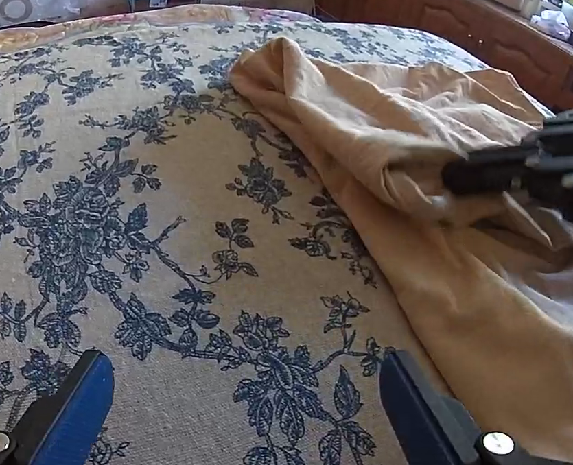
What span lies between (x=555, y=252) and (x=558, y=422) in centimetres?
10.9

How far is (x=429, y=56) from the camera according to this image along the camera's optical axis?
0.433 m

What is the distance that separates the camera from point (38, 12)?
1484mm

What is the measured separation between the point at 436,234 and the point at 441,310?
43mm

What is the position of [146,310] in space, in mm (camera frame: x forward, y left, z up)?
(147, 51, -28)

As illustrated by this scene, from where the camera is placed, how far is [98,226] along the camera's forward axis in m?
0.169

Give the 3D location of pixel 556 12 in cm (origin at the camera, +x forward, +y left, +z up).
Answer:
(117.5, -102.4, 81.9)

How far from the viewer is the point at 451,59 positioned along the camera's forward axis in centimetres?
44.9

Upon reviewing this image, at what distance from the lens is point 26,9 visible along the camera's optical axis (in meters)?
1.442

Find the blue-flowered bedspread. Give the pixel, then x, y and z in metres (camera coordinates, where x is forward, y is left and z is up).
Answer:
(92, 230), at (0.167, 0.082, 0.002)

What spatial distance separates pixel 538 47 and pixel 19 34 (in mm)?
1654

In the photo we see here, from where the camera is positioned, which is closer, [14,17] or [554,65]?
[554,65]

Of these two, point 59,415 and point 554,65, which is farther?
point 554,65

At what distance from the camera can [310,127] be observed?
8.57 inches

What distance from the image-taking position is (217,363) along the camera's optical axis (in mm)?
140

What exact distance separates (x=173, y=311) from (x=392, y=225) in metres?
0.109

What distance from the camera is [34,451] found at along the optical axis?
0.063 m

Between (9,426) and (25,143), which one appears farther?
(25,143)
